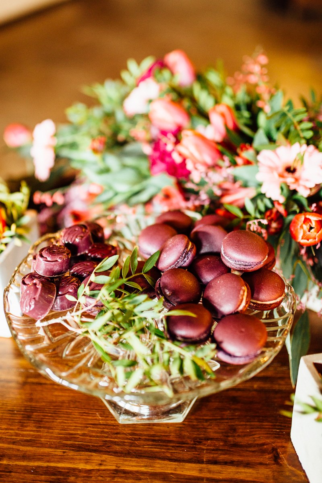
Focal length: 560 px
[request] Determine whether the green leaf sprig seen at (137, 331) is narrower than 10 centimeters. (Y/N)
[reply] Y.
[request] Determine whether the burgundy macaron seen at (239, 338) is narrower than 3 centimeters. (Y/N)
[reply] N.
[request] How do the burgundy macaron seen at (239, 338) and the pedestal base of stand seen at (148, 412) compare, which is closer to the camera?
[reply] The burgundy macaron.
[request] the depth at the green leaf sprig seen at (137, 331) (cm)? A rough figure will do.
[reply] About 45 centimeters.
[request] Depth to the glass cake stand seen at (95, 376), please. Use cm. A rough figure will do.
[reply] About 46 centimeters.
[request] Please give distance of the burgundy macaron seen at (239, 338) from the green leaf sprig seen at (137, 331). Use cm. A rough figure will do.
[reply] About 8 centimeters.
